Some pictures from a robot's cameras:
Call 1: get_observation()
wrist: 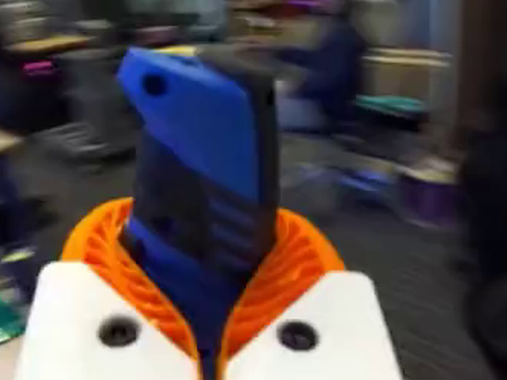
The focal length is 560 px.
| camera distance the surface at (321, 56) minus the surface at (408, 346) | 0.9 m |
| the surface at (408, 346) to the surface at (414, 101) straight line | 1.7 m |
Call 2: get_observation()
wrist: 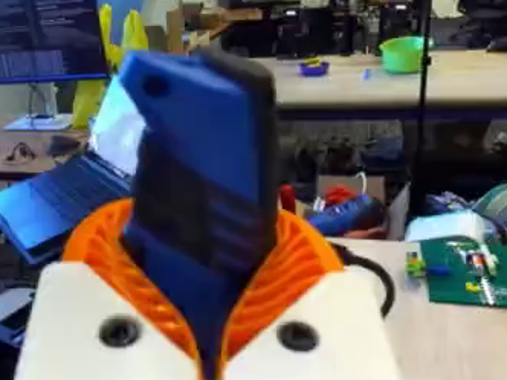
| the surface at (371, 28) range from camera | 5.3 m |
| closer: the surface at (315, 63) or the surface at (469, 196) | The surface at (469, 196) |
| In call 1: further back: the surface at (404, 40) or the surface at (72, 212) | The surface at (404, 40) |
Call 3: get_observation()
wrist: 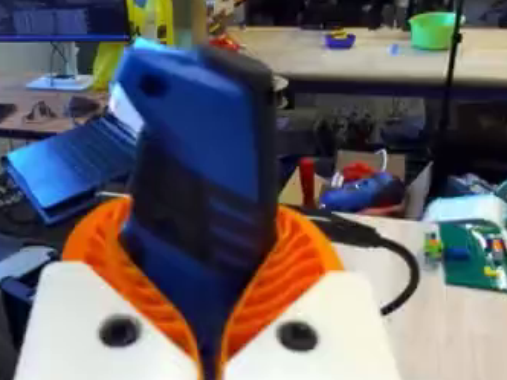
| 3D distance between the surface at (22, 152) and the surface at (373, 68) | 1.4 m |
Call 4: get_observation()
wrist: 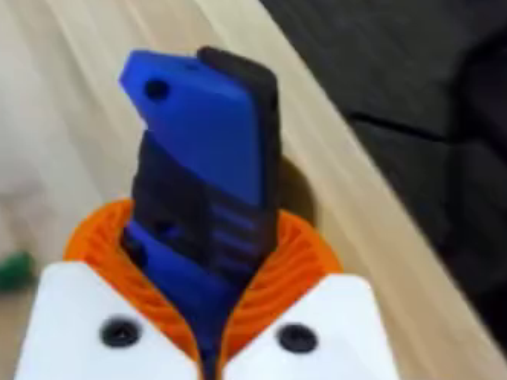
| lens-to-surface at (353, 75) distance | 2.0 m |
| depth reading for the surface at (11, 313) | 0.5 m |
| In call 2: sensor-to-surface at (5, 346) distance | 0.4 m |
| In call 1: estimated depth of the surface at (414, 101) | 3.4 m |
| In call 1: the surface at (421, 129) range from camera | 3.5 m |
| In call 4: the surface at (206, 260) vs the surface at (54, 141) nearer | The surface at (206, 260) |
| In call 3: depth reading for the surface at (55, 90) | 1.9 m |
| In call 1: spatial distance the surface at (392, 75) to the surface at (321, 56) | 0.5 m |
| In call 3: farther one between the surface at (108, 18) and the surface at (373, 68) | The surface at (373, 68) |
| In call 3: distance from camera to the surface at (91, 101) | 1.8 m |
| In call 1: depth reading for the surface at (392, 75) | 3.4 m |
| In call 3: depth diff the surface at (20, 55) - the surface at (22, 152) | 1.9 m |
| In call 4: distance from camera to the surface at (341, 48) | 2.1 m |
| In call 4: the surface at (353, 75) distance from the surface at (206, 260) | 1.9 m |
